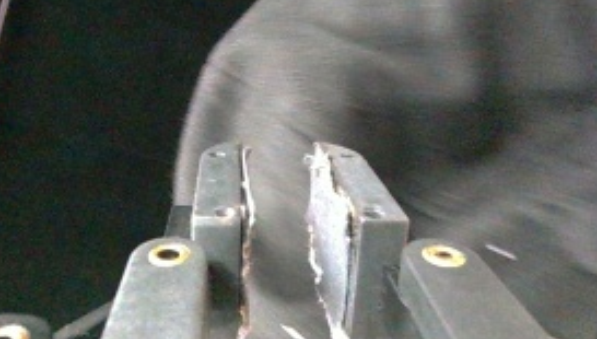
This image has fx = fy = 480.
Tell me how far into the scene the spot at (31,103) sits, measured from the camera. 102.0 centimeters.
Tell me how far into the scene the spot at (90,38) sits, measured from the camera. 104.5 centimeters.
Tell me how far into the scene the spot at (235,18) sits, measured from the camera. 120.3 centimeters.
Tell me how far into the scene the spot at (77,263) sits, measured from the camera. 120.2 centimeters.
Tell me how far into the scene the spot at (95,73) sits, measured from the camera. 107.3 centimeters.
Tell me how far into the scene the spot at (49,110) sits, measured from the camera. 104.4 centimeters.
